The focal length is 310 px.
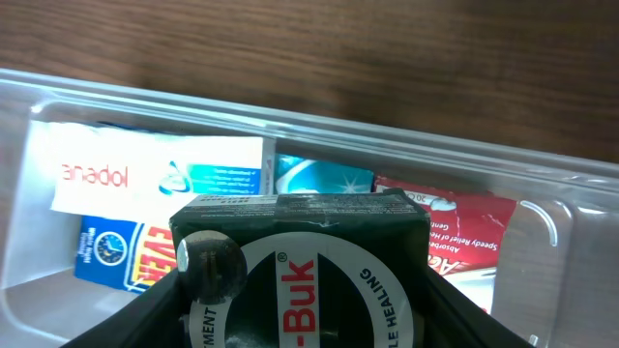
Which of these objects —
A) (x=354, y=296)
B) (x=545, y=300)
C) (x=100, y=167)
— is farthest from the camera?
(x=545, y=300)

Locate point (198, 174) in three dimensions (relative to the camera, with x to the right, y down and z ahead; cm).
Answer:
(-5.1, 0.1, 14.9)

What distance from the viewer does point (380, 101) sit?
20.0cm

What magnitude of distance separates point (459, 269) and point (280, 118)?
0.136m

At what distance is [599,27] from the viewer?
7.15 inches

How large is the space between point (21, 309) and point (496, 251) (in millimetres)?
244

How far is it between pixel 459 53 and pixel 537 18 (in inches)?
1.89

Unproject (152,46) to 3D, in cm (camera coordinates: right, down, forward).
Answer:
(-11.0, -9.0, 22.3)

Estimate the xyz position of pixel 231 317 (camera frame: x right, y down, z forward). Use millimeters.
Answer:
(-18, 34, 74)

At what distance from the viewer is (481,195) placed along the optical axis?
159mm

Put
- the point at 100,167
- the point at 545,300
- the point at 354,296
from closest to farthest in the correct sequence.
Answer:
the point at 354,296 → the point at 100,167 → the point at 545,300

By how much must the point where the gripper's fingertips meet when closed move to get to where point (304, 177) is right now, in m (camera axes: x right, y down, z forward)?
(-0.001, -0.032, 0.078)

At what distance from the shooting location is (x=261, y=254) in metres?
0.071

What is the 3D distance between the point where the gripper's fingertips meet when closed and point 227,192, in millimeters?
70

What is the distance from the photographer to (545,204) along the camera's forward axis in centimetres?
18.5

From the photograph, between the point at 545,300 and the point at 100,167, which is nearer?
the point at 100,167

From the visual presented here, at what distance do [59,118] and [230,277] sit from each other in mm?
152

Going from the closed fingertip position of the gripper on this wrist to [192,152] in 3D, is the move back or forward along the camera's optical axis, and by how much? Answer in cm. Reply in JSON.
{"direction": "forward", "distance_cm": 5.5}

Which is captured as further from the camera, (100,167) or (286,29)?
(286,29)

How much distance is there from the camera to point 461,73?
192mm

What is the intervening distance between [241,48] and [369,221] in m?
0.180

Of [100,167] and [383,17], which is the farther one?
[383,17]

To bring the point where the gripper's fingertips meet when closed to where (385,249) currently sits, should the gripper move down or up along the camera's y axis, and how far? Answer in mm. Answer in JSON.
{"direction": "up", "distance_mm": 17}

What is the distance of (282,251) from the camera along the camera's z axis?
0.234ft

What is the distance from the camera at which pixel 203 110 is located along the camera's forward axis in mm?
216

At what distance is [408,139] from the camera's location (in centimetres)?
19.7

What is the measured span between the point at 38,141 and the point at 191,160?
3.38 inches
